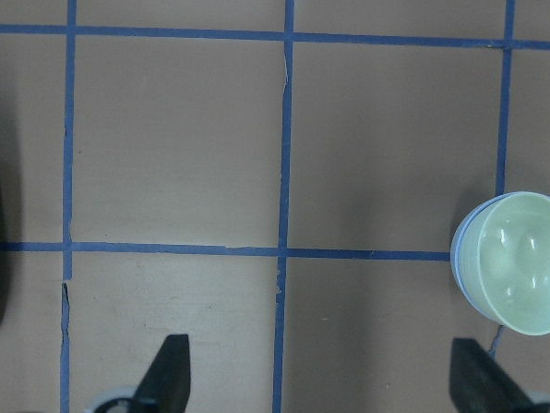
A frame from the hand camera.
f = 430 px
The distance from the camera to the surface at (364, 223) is 48 cm.
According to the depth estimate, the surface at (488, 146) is 48 cm from the camera.
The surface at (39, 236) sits 48 cm from the camera.
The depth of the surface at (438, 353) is 49 cm.
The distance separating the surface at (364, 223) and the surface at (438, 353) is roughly 17 cm.
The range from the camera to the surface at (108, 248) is 48 cm.
